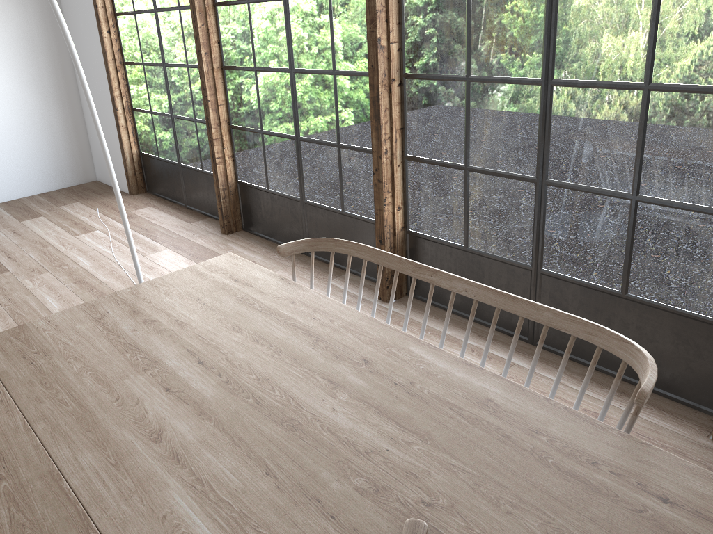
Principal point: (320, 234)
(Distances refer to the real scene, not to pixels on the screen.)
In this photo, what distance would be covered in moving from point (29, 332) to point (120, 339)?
0.32m

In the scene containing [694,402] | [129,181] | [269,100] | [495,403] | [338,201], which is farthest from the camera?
[129,181]

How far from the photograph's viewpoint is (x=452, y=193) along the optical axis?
3154 mm

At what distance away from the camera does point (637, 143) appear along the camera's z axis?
2.37 metres

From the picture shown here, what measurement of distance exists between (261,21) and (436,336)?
2298 millimetres

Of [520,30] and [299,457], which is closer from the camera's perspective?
[299,457]

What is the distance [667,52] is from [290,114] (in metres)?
2.33

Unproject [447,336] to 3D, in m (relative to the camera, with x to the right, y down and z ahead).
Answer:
(0.65, 0.53, 3.16)

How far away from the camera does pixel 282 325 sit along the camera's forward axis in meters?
1.85

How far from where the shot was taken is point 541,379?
2.76 m

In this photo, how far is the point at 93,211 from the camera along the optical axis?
5730mm

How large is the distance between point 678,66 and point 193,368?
1951mm

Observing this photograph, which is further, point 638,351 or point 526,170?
point 526,170

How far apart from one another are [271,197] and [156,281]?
2.31 meters

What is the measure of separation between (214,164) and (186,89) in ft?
2.54

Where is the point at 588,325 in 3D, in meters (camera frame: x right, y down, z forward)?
(0.71, 0.24, 1.62)

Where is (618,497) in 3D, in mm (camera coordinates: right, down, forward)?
(554, 489, 1142)

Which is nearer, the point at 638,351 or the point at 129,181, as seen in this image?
the point at 638,351

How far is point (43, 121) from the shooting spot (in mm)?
6359

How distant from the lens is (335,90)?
3616 millimetres

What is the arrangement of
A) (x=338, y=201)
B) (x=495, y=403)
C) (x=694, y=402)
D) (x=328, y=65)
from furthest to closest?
(x=338, y=201)
(x=328, y=65)
(x=694, y=402)
(x=495, y=403)

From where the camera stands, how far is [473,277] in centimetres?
320

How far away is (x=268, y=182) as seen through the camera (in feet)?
14.6
